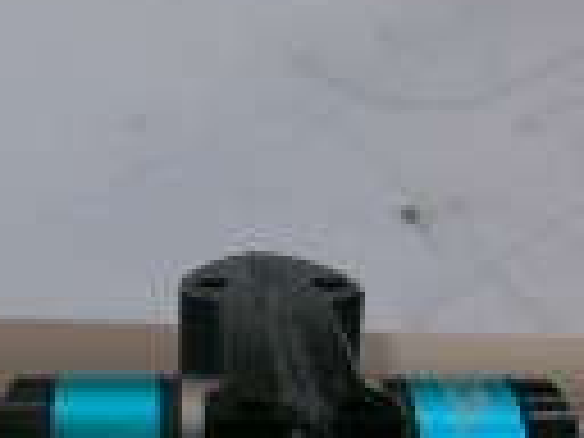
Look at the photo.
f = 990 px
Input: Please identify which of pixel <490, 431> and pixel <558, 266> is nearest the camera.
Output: Pixel <490, 431>
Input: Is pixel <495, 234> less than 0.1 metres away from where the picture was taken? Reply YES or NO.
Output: NO
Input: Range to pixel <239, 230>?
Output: 0.184 metres
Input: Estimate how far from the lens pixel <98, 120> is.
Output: 0.200 metres
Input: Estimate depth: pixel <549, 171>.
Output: 0.208 metres
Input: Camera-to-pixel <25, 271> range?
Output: 0.168 metres
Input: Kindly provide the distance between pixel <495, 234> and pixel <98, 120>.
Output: 0.081 metres
